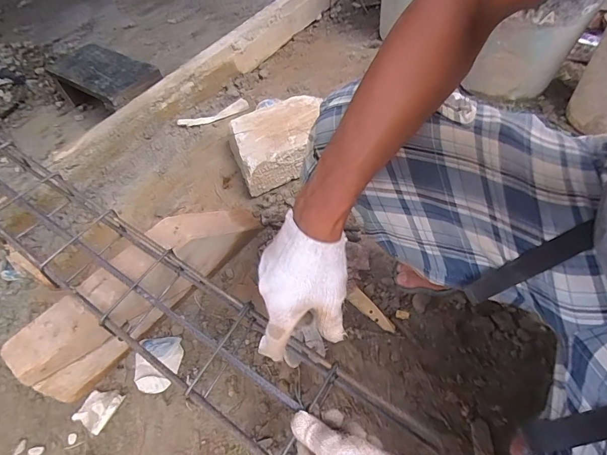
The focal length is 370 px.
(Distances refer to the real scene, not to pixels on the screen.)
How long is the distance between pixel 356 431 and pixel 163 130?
86.5cm

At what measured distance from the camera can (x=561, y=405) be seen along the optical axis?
36.9cm

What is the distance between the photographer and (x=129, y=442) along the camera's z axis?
581mm

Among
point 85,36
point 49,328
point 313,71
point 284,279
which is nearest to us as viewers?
point 284,279

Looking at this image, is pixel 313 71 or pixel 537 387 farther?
pixel 313 71

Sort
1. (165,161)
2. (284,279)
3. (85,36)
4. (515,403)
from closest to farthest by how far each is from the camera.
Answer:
(284,279) < (515,403) < (165,161) < (85,36)

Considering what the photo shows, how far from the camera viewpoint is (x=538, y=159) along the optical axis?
407mm

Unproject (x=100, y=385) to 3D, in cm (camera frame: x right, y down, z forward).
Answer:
(-35.5, 27.6, 63.0)

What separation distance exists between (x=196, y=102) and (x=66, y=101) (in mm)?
576

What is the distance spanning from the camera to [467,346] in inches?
26.26

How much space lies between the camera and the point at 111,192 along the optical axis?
2.853 feet

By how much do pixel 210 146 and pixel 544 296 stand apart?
82.9 centimetres

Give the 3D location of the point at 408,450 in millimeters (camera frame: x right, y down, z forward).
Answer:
(163, 349, 581)

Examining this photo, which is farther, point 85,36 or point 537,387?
point 85,36

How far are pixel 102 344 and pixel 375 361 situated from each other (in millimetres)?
462

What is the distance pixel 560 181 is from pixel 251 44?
1010 mm

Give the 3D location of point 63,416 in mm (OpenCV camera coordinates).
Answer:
(-405, 319, 605)

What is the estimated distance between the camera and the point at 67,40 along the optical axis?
1.515 metres

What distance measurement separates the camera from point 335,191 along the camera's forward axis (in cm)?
33.9

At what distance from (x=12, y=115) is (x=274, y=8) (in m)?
0.963

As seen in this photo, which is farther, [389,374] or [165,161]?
[165,161]

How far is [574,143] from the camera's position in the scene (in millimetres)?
425

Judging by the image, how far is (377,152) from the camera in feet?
1.134
